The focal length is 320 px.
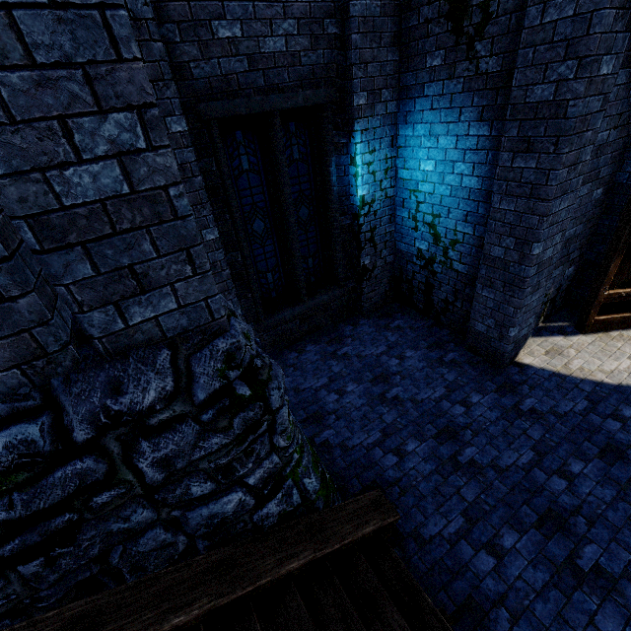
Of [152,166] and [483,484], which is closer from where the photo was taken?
[152,166]

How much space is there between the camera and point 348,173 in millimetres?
6145

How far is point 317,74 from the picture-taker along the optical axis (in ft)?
16.7

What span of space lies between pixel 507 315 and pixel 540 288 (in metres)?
0.66

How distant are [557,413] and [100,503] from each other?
5947 millimetres

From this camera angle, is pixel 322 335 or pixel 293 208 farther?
pixel 322 335

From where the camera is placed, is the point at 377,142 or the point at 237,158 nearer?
the point at 237,158

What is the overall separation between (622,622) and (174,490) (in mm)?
4363

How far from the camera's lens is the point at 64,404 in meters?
1.89

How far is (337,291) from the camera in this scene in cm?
714

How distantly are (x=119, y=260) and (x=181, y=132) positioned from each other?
10.7 feet

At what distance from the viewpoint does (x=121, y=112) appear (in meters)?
1.56

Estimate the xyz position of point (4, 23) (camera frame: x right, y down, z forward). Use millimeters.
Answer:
(-1241, -1166, 1259)

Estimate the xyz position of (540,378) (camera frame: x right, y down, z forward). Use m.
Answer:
(3.96, 1.10, 5.55)

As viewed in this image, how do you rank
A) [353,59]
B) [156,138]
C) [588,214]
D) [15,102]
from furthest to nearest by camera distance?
[588,214], [353,59], [156,138], [15,102]

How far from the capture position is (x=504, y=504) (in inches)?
156

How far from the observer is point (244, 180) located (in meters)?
5.52

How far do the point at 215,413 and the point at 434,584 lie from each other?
316 centimetres

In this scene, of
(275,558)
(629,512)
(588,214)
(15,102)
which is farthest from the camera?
(588,214)

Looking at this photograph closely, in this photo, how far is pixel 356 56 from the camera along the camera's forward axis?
5008 mm

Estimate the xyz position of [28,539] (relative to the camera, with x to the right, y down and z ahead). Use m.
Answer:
(-1.73, 1.35, 1.90)

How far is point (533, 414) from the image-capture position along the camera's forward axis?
4.97 metres

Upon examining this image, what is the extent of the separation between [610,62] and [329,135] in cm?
366
